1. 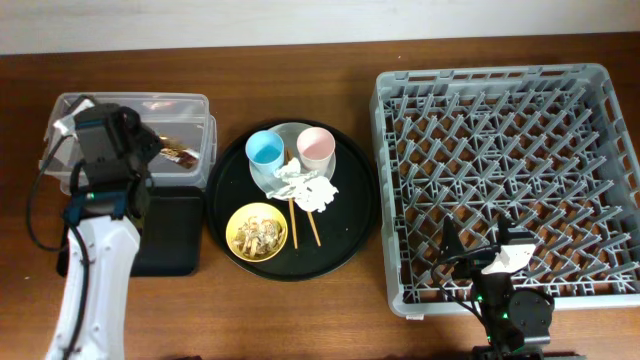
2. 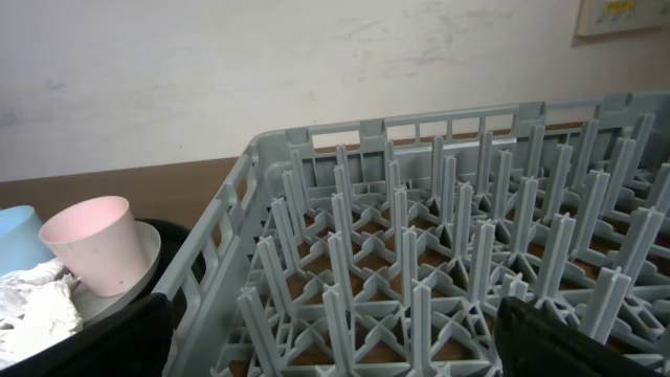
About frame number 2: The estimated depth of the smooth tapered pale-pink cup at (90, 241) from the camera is 30.1 centimeters.
